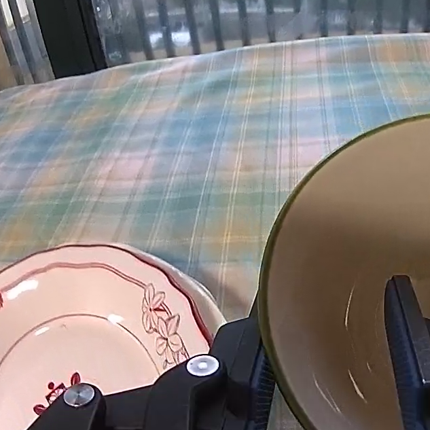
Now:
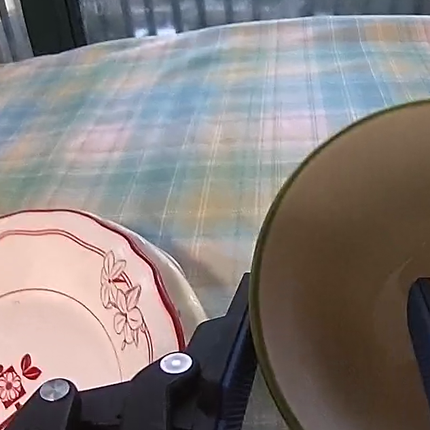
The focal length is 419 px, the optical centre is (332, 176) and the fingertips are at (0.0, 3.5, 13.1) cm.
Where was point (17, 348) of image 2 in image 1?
[66, 367]
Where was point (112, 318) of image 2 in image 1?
[154, 342]
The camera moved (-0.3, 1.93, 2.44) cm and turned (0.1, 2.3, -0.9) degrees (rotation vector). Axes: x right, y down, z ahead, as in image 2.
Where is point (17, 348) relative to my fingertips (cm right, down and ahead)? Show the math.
In image 1: (66, 367)
Lens distortion: too large to triangulate
Estimated depth ≈ 14.3 cm
Right of the camera ≈ -14.9 cm
Down from the camera ≈ 8.1 cm
Offset = (right, down, depth) − fingertips = (-14.9, 8.1, 14.3) − (0.0, 3.5, 13.1) = (-14.9, 4.6, 1.2) cm
Is that point where the fingertips would close? no
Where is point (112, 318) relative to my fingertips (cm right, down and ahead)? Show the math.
In image 1: (154, 342)
Lens distortion: too large to triangulate
Estimated depth ≈ 14.4 cm
Right of the camera ≈ -8.8 cm
Down from the camera ≈ 5.7 cm
Offset = (right, down, depth) − fingertips = (-8.8, 5.7, 14.4) − (0.0, 3.5, 13.1) = (-8.8, 2.2, 1.3) cm
Is that point where the fingertips would close? no
